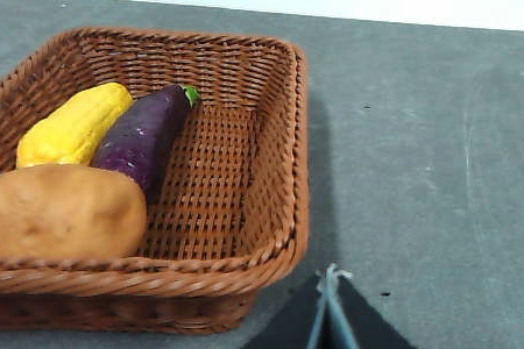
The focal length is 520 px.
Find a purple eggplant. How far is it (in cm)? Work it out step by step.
Position in the image: (147, 136)
Opposite edges: (118, 118), (170, 147)
Size in the image = √((170 − 118)² + (147 − 118)²) = 60 px
True size ≈ 3.5 cm
Depth = focal length × true size ÷ size in the image = 520 × 3.5 ÷ 60 = 30.3 cm
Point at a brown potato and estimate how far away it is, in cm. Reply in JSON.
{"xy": [45, 213], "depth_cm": 22.0}
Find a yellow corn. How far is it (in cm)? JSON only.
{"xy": [73, 122], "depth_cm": 30.8}
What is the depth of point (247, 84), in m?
0.431
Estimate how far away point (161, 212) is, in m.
0.322
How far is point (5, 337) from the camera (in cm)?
24.6
